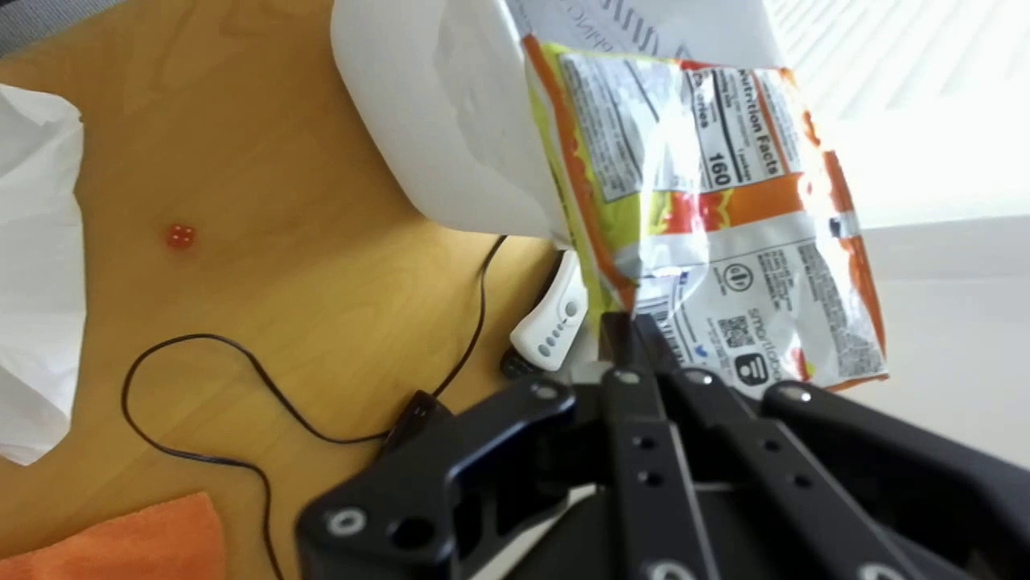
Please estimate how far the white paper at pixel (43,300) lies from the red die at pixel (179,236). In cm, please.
9.4cm
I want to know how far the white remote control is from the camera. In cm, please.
59.9cm
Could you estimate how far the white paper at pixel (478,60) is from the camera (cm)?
31.0cm
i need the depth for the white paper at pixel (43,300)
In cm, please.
40.5cm
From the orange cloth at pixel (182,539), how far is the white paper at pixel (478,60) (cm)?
41.6cm
